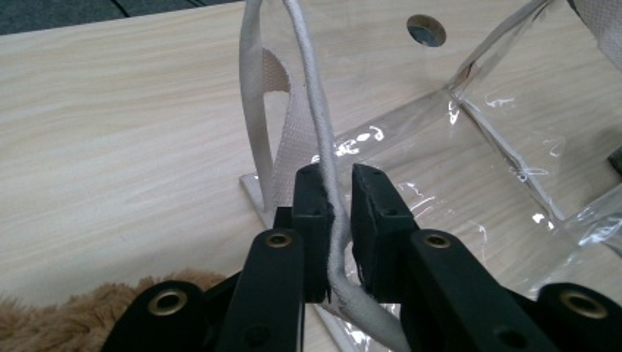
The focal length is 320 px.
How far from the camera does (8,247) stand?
215 millimetres

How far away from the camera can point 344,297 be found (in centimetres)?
7.9

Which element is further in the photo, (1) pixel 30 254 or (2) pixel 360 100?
(2) pixel 360 100

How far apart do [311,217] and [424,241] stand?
0.027 meters

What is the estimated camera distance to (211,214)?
248 millimetres

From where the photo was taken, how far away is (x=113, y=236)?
0.751 feet

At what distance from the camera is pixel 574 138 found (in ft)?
1.156

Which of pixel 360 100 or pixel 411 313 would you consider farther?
pixel 360 100

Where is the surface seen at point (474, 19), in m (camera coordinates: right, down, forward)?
(0.204, -0.196, 0.395)

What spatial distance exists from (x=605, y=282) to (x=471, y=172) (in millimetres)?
155

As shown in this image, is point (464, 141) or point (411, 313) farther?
point (464, 141)

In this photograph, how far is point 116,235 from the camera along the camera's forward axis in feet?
0.753

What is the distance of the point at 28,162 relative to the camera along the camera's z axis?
237 millimetres

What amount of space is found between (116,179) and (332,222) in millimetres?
222

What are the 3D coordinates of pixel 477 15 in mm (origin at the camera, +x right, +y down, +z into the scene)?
(210, -204, 399)

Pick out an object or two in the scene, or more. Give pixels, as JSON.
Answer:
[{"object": "white rim cord", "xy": [316, 110]}]

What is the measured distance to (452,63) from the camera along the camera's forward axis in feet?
1.179

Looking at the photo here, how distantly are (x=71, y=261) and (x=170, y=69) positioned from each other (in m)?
0.176
